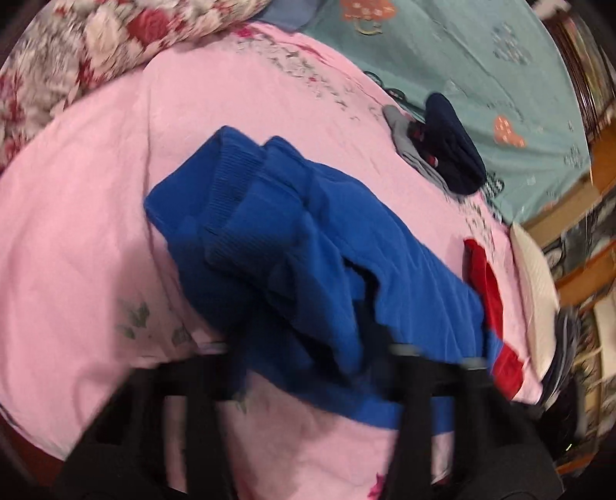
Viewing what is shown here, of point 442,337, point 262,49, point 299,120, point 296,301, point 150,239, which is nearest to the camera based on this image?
point 296,301

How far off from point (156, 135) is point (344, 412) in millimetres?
239

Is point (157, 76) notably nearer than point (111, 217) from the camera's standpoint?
No

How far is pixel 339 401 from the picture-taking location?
0.349 feet

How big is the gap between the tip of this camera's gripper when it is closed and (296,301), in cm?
4.3

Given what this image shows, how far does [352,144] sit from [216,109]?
0.627ft

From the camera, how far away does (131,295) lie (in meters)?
0.09

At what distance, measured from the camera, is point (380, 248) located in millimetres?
133

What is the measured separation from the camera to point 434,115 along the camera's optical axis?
14.25 inches

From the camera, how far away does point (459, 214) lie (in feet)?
1.50

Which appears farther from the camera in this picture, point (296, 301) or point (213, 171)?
point (213, 171)

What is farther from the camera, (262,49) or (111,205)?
(262,49)

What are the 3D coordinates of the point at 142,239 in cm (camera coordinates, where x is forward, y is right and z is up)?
(10.6, -9.0, 0.3)

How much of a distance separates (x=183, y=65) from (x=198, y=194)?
0.789ft

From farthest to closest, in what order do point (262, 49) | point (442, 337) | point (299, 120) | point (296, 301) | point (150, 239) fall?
point (262, 49) → point (299, 120) → point (442, 337) → point (150, 239) → point (296, 301)

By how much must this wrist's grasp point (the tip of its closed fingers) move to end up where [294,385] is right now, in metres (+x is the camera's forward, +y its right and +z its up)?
(-0.026, -0.007, -0.037)

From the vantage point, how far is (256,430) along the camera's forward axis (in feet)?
0.29

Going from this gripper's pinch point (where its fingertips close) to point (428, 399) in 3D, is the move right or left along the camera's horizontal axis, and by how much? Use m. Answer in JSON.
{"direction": "right", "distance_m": 0.034}

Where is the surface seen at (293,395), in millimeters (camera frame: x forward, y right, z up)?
(109, -8, -81)

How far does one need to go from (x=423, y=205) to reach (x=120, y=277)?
39.3cm

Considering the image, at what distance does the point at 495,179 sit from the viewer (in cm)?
67.6

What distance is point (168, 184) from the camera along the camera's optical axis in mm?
116

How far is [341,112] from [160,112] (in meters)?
0.29

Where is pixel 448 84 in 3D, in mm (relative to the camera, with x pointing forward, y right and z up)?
(465, 397, 454)

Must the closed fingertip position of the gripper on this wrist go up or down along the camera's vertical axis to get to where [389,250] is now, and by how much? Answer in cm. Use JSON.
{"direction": "up", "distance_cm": 3.1}

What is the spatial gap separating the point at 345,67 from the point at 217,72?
1.211ft

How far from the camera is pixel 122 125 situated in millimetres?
128
